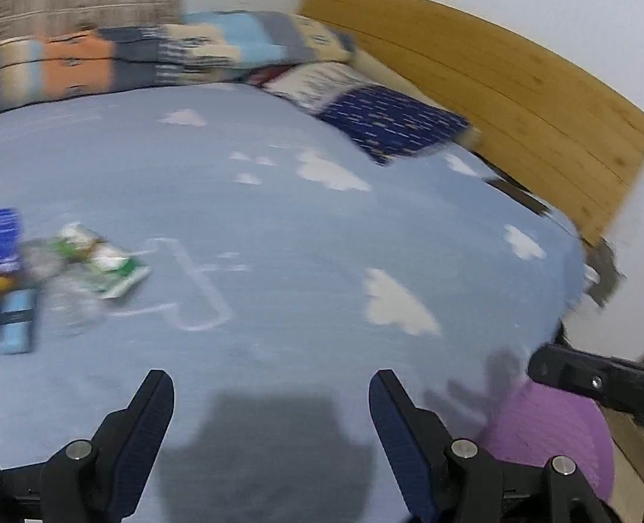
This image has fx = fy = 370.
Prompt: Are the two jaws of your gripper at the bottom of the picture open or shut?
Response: Your gripper's jaws are open, with a wide gap between them.

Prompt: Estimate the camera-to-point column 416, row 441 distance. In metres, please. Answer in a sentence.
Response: The depth of point column 416, row 441 is 0.080 meters.

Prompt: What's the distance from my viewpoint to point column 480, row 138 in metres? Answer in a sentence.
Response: Looking through the camera, point column 480, row 138 is about 0.908 meters away.

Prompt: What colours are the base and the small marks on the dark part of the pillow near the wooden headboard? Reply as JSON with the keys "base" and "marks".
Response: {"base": "navy blue", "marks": "white"}

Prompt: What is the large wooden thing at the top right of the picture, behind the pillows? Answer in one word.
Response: Headboard

